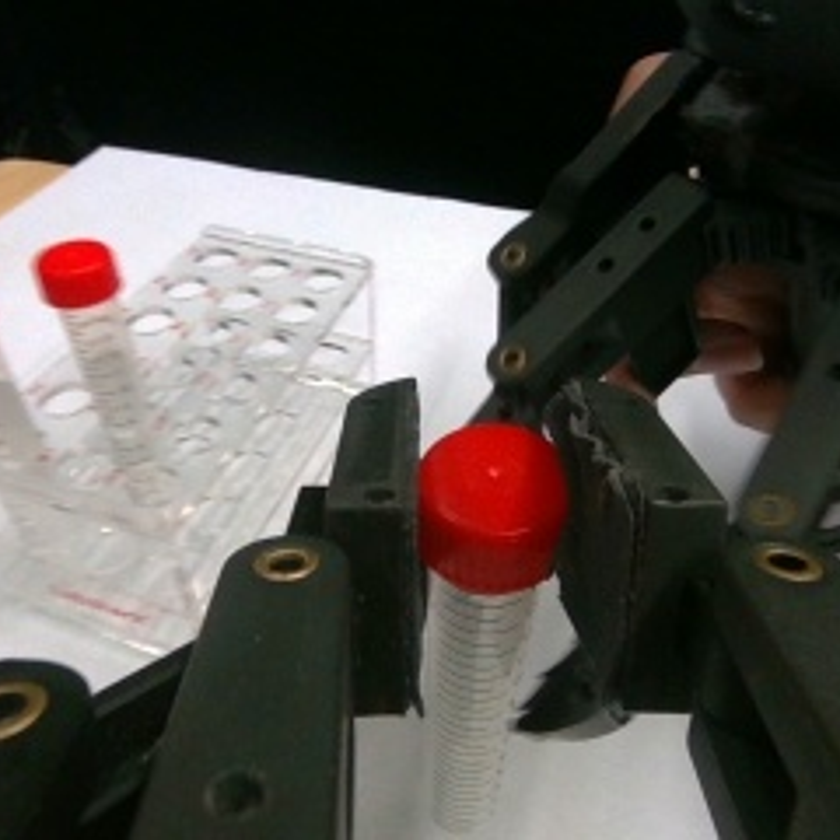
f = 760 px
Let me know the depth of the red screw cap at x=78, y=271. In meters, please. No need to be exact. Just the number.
0.20

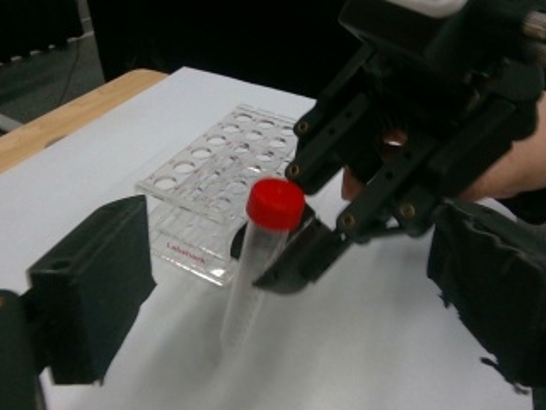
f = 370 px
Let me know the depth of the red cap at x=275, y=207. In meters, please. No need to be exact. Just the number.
0.13

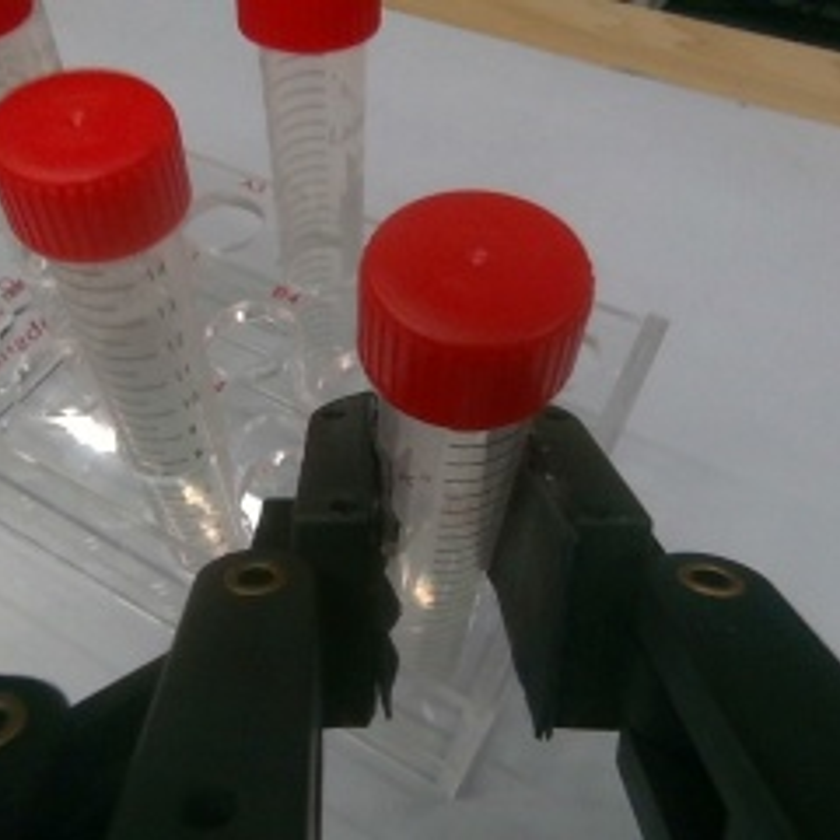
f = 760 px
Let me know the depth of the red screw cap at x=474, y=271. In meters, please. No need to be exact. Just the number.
0.06

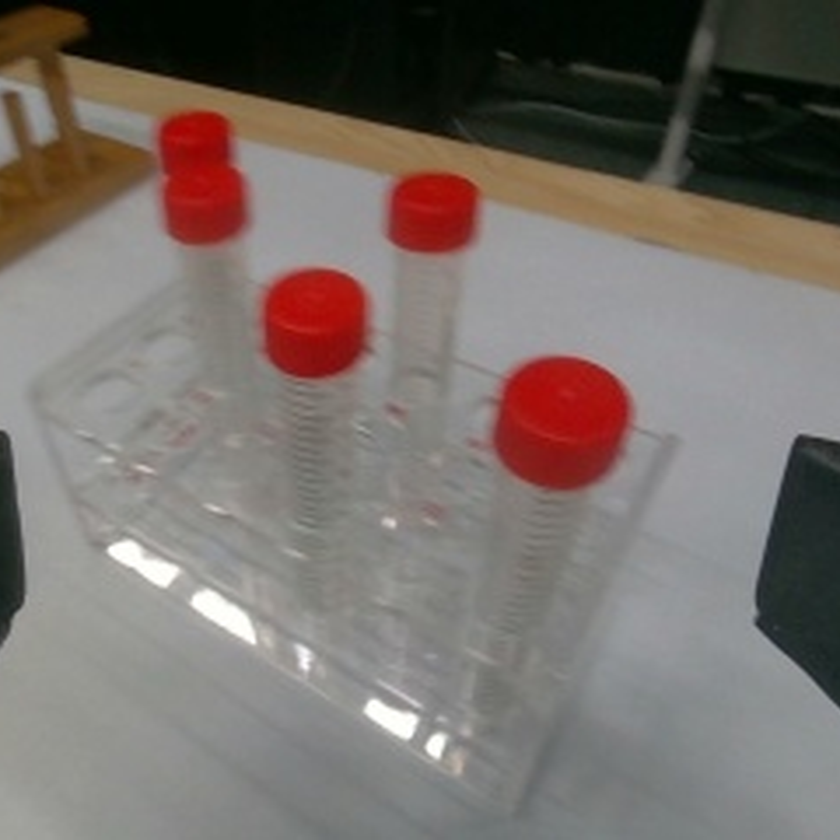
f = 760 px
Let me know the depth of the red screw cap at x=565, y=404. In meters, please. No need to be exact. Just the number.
0.12

